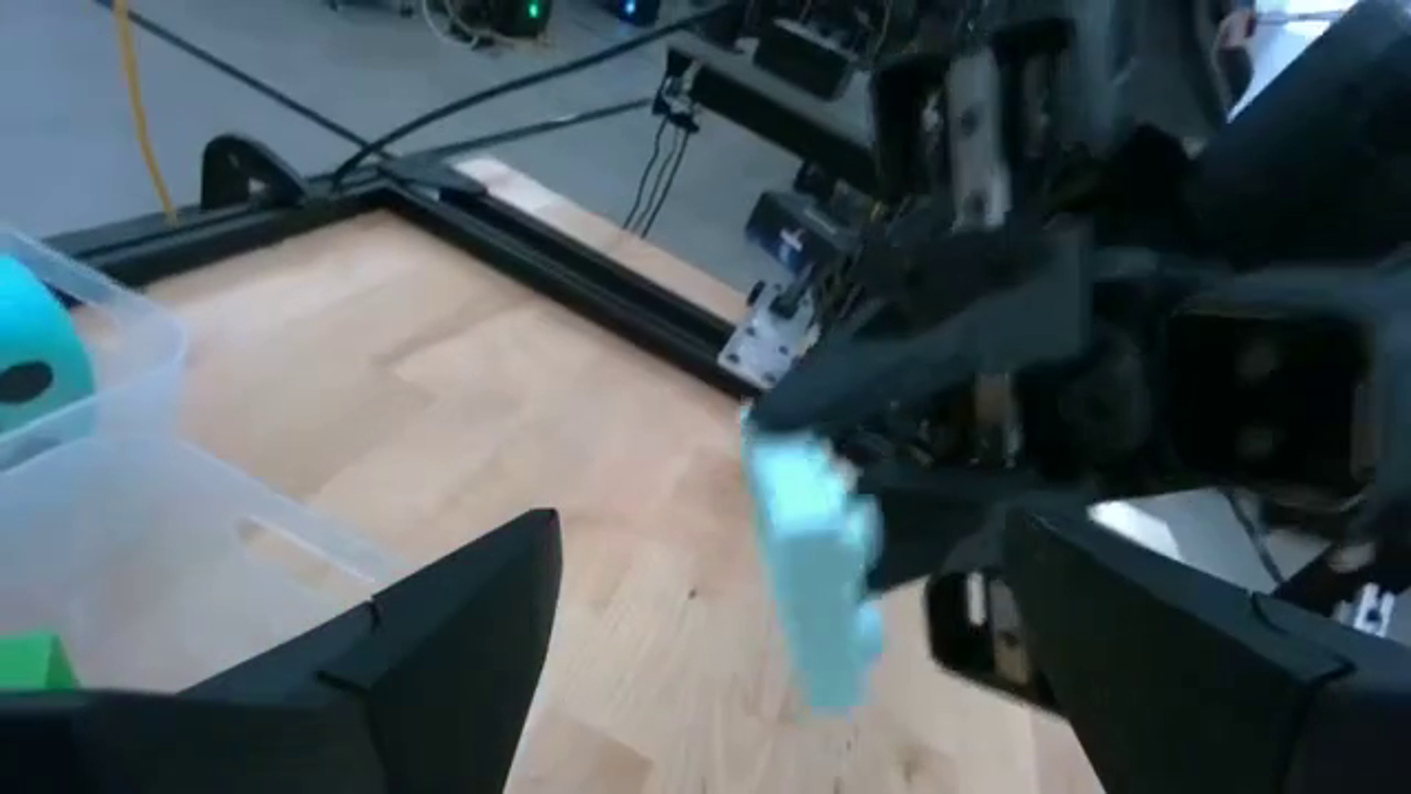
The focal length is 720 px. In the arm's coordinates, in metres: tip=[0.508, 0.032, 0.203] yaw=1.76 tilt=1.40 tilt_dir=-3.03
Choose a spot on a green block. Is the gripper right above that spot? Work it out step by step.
Green block: at (36, 671)
Going straight down, the gripper lands: below the image
Error right in the image ~ -0.131 m
Error up in the image ~ 0.031 m
Image right, in the arm's axes = (cos(yaw), sin(yaw)) = (cos(1.76), sin(1.76)) = (-0.188, 0.982)
Image up, in the arm's axes = (-sin(yaw), cos(yaw)) = (-0.982, -0.188)
Move = error right * image right + error up * image up = -0.131 * (-0.188, 0.982) + 0.031 * (-0.982, -0.188) = (-0.006, -0.134) m
Goal = tip + move = (0.508, 0.032) + (-0.006, -0.134) = (0.502, -0.102) m
Length of the move = sqrt((-0.006)**2 + (-0.134)**2) = 0.134 m
Lined up (within 0.02 m)? 0.134 >= 0.02, so no
